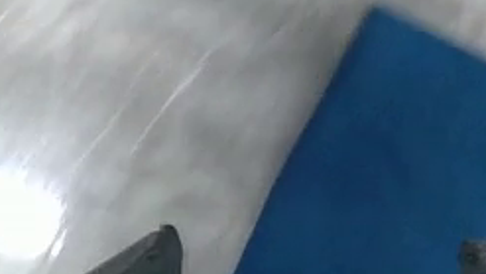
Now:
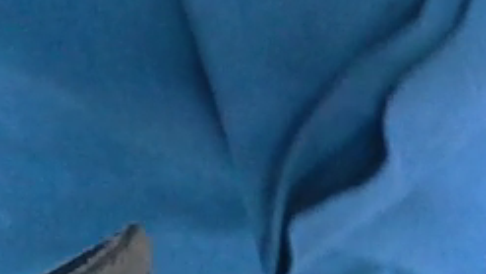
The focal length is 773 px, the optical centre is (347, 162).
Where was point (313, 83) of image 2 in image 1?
out of view
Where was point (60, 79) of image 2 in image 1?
out of view
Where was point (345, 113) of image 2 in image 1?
out of view
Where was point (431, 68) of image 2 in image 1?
out of view
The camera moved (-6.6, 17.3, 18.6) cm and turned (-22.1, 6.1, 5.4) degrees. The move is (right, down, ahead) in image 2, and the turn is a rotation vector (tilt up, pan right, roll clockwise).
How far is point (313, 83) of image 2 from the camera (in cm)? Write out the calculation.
In image 1: out of view, so can't triangulate
Depth ≈ 19.4 cm
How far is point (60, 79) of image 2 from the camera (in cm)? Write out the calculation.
In image 1: out of view, so can't triangulate
Depth ≈ 16.7 cm
